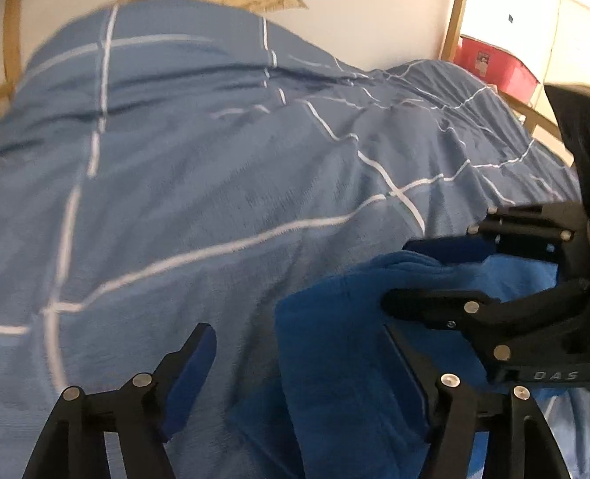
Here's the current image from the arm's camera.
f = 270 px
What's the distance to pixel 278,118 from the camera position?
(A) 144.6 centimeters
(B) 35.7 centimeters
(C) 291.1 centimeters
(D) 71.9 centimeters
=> (B)
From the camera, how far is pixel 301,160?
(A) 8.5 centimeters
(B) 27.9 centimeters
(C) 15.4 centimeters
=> (B)
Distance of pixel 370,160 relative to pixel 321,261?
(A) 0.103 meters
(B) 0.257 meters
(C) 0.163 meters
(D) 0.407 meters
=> (C)
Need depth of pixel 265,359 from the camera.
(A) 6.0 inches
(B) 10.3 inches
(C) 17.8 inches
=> (A)
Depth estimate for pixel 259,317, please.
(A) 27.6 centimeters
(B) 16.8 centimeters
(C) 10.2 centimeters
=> (B)
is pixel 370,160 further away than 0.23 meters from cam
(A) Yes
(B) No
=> (A)
